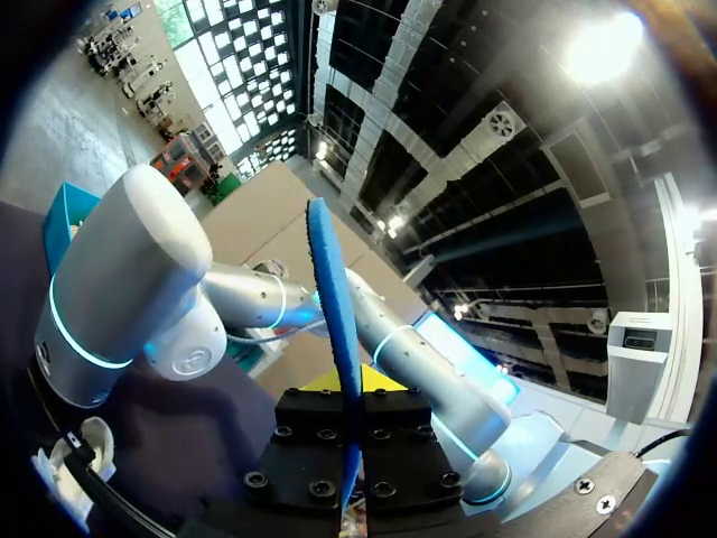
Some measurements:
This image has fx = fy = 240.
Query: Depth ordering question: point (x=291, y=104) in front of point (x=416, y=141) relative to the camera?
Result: No
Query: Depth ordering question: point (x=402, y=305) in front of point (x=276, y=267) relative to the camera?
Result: No
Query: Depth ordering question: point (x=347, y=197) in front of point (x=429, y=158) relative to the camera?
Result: No
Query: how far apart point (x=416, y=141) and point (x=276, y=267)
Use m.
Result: ~4.13 meters
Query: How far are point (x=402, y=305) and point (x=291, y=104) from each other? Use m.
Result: ~8.23 meters
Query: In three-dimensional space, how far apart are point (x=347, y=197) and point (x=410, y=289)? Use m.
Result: ~6.89 meters
